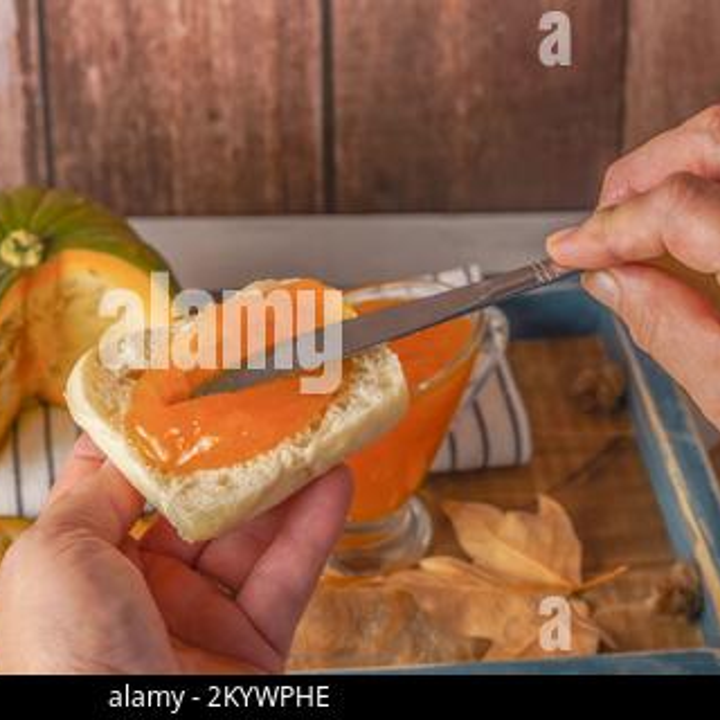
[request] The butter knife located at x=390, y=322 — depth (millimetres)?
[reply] 802 mm.
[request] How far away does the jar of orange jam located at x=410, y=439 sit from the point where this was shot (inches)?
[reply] 35.8 in.
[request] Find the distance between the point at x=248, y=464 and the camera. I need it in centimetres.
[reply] 78.9 cm.
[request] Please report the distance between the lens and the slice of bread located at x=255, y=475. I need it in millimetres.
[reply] 787 mm.
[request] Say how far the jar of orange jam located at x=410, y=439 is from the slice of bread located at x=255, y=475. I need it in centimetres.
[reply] 13.5 cm.
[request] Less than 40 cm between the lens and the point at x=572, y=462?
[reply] Nope.
